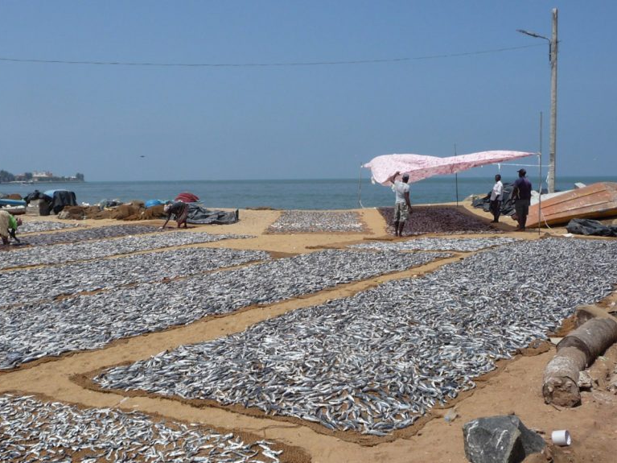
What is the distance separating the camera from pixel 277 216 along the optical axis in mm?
31551

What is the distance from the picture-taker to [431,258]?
1488cm

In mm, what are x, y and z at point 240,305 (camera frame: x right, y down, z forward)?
(-1181, 1276, 9842)

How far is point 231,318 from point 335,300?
1.85 meters

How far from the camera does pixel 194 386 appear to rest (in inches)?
239

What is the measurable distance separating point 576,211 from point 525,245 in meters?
6.41

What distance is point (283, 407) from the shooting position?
555cm

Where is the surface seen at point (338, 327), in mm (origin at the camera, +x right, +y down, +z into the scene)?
(409, 1333, 8036)

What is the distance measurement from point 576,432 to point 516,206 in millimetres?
16887

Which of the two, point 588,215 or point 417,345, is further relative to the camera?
point 588,215

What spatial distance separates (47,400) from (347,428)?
3.15 m

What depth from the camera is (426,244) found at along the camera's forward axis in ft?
58.8

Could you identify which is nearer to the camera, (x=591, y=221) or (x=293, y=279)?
(x=293, y=279)

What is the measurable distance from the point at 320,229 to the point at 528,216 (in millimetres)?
8091

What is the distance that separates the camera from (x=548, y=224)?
22214mm

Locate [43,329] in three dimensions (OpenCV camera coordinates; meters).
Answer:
(-3.96, 1.47, 8.34)

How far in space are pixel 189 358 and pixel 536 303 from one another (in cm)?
564

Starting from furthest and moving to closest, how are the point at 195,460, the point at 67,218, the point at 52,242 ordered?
the point at 67,218 → the point at 52,242 → the point at 195,460

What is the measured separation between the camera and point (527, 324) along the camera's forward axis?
8.24m

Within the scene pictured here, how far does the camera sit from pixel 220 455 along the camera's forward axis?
15.2ft

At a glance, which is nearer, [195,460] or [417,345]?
[195,460]

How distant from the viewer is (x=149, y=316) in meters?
9.16

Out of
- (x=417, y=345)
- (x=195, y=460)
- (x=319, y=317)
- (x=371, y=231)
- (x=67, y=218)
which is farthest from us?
(x=67, y=218)
